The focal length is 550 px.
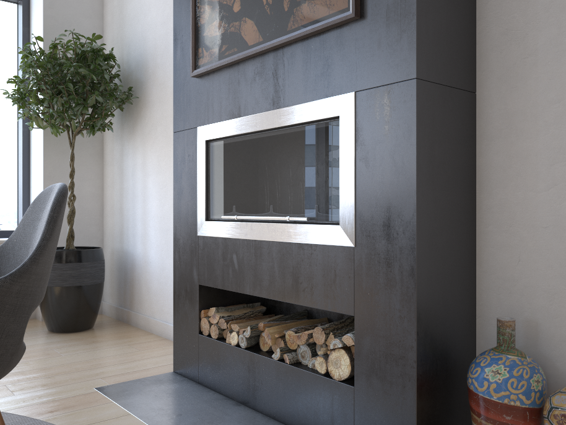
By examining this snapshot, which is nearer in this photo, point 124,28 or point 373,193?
point 373,193

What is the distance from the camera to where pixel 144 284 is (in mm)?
3766

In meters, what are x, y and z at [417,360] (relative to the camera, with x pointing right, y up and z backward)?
(0.40, -0.44, -1.62)

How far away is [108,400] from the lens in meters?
2.37

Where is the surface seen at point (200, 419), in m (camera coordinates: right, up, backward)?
(-0.32, -0.80, -2.15)

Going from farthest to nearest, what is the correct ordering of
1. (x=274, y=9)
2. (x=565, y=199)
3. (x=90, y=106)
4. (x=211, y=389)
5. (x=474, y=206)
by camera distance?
(x=90, y=106) → (x=211, y=389) → (x=274, y=9) → (x=474, y=206) → (x=565, y=199)

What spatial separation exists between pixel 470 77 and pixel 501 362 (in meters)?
0.90

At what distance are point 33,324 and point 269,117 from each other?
275 cm

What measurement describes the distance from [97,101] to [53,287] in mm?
1261

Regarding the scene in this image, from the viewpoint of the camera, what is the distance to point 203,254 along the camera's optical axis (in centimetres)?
255

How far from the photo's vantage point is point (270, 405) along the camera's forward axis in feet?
7.09

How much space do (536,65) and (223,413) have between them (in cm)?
170

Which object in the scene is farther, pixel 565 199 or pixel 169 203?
pixel 169 203

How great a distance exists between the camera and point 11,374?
9.00 feet

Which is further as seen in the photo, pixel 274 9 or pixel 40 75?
pixel 40 75

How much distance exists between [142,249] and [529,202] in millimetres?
2752

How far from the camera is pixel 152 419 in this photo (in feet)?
7.06

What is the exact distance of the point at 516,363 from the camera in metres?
1.53

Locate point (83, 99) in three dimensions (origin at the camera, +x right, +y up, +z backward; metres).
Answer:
(-1.39, 0.79, -3.85)

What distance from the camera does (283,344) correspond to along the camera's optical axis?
7.02 ft

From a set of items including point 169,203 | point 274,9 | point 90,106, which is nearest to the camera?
point 274,9

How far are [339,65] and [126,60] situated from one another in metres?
2.59

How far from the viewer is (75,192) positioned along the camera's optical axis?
420 centimetres
